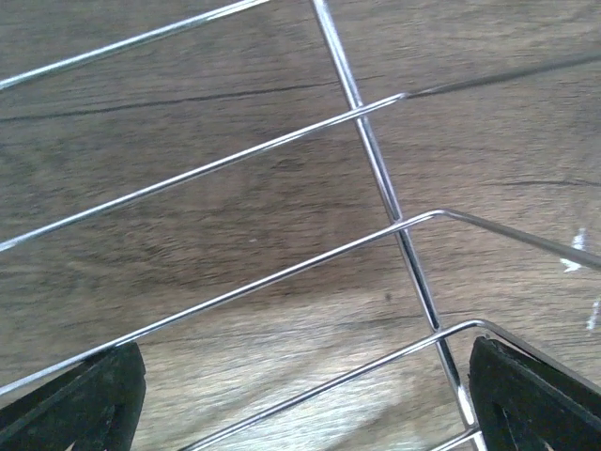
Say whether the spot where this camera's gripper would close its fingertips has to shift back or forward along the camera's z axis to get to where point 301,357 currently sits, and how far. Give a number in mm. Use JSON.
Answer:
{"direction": "forward", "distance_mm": 24}

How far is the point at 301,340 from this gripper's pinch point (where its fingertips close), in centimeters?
2.4

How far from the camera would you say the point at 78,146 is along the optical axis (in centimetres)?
10.3

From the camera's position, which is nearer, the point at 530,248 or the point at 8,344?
the point at 8,344

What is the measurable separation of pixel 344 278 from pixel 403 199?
33 millimetres

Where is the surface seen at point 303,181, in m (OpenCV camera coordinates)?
(0.000, -0.015, 0.116)

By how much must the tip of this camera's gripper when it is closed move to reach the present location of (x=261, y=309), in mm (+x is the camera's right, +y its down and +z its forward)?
(-14, -9, 21)

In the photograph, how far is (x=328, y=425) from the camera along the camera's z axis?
122mm

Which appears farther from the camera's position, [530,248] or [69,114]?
[530,248]

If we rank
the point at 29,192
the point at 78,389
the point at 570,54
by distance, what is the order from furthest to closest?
the point at 570,54 → the point at 29,192 → the point at 78,389

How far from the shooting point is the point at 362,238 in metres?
0.121

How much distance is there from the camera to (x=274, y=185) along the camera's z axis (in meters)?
0.115

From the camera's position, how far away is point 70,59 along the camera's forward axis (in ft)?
0.334

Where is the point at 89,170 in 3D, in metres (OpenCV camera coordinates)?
(-0.061, -0.017, 0.104)

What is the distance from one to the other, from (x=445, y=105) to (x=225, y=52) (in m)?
0.074

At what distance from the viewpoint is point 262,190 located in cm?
11.4

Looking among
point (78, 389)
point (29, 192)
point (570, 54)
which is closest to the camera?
point (78, 389)

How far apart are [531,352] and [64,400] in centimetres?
14.7

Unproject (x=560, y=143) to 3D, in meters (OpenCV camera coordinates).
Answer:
(0.094, -0.031, 0.133)

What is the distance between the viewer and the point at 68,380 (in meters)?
0.070

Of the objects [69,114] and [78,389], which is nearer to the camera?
[78,389]

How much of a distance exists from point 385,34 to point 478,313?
0.330ft

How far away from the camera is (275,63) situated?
112mm

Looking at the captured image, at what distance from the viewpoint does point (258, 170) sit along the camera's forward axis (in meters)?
0.113

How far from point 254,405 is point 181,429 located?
2.3 cm

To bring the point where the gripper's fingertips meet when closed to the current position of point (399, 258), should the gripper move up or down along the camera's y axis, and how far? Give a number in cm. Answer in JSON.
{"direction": "up", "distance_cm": 2.5}

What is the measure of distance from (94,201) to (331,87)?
7.9 centimetres
